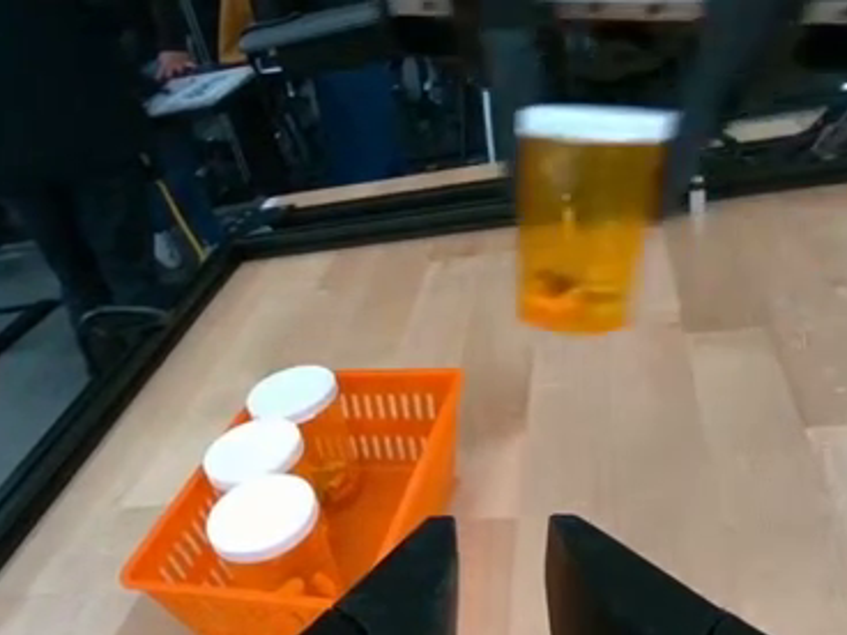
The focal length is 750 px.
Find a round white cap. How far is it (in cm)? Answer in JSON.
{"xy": [258, 449], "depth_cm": 34.5}
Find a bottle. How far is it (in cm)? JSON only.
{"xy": [295, 399], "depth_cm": 37.1}
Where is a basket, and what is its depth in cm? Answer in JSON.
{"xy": [397, 401], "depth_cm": 39.0}
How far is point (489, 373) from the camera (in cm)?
46.8
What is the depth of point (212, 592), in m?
0.297
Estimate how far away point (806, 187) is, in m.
0.586
